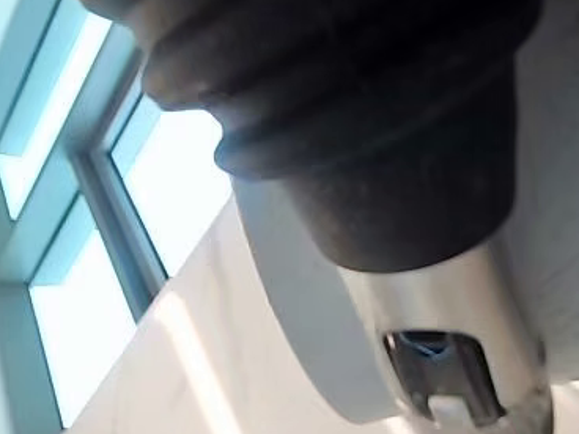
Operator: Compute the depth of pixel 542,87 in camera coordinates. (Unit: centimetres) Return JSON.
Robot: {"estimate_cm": 8.6}
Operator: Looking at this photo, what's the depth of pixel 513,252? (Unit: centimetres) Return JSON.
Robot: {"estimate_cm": 9.3}
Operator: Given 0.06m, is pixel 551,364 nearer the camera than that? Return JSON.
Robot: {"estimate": false}
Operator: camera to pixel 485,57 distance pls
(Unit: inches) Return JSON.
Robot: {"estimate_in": 2.5}
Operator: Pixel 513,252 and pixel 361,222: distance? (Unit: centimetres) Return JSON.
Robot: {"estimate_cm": 3.5}
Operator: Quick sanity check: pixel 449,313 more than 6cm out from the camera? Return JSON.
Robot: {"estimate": true}
